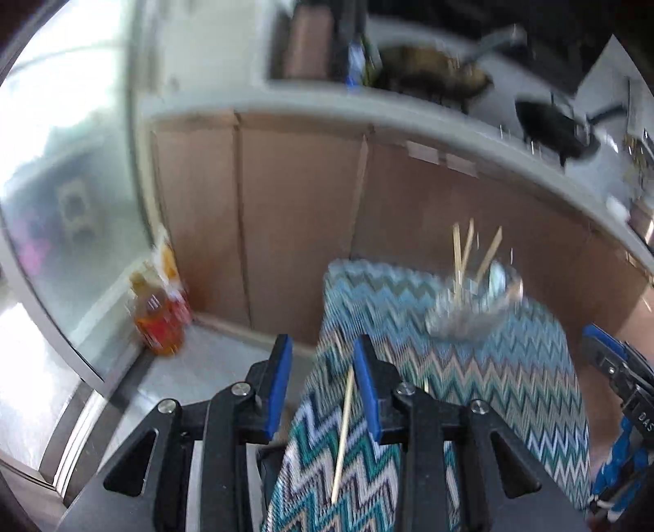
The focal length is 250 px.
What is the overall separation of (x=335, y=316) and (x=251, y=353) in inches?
22.48

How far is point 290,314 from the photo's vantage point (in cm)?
72.7

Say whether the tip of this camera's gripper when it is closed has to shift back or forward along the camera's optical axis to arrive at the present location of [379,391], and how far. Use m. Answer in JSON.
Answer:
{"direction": "back", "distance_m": 0.051}

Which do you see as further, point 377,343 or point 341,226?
point 341,226

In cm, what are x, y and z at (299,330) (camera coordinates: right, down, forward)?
(-7.6, 17.0, 76.6)

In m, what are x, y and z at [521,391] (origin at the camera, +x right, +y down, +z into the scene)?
(0.358, 0.209, 0.312)

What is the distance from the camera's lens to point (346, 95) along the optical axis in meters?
0.341

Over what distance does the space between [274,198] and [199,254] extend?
317mm

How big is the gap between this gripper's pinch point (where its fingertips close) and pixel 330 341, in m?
0.250

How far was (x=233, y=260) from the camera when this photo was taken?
0.642 metres

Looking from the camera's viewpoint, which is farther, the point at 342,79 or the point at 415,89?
the point at 415,89

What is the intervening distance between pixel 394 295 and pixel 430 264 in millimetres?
122

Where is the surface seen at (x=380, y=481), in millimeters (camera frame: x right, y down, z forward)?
(69, 250, 222)

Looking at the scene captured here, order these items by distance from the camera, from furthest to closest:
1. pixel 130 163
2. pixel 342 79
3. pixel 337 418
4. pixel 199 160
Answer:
pixel 130 163
pixel 199 160
pixel 342 79
pixel 337 418

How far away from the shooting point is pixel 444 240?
473 mm

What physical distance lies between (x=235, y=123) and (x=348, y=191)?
0.876 ft

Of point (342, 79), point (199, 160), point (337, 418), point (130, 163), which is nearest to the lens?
point (337, 418)

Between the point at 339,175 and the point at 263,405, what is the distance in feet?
1.434

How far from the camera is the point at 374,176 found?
16.87 inches

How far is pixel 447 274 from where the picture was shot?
522 mm

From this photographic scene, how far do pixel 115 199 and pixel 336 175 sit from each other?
741mm

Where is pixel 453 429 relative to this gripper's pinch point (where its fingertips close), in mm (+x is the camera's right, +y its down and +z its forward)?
(43, 16, -68)

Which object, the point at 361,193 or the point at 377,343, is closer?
the point at 377,343

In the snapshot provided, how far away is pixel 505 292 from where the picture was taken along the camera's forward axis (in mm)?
325

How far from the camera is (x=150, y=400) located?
2.080 feet

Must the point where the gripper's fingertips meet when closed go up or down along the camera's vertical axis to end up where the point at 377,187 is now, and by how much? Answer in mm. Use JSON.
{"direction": "up", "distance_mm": 199}

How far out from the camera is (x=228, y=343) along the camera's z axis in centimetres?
87.2
